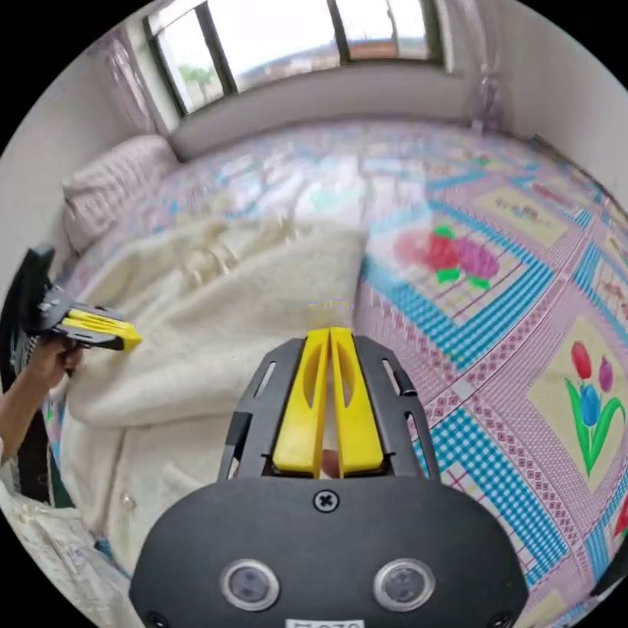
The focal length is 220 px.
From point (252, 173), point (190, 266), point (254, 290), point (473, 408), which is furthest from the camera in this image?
point (252, 173)

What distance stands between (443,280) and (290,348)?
234 mm

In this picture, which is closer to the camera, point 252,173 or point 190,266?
point 190,266

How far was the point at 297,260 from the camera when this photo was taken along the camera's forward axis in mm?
233

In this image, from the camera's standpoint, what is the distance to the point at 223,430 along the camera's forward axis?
0.182 m

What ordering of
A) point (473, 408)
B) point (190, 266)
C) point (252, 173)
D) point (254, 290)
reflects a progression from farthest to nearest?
point (252, 173) → point (190, 266) → point (254, 290) → point (473, 408)

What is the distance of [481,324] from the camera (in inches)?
7.95

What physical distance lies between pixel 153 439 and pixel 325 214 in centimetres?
43.7

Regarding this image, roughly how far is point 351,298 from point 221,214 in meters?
0.472

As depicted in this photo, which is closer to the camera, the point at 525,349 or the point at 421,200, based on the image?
the point at 525,349

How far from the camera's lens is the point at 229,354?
19.7 cm

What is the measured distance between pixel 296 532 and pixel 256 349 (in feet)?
0.542

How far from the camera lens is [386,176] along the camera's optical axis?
1.437ft

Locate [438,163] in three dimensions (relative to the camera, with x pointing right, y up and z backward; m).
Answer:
(0.327, 0.426, -0.456)

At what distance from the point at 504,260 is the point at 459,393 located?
0.225 m

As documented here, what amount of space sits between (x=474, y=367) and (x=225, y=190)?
0.780 meters

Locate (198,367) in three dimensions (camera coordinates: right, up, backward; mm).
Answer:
(-120, -51, -201)

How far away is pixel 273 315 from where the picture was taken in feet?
0.680

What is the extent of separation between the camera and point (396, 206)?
0.356 m

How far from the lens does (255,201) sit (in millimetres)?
496

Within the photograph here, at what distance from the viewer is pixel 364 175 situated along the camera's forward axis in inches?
18.06

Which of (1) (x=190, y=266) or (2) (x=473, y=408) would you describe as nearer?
(2) (x=473, y=408)

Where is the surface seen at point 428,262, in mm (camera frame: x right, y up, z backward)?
(155, 74, -268)
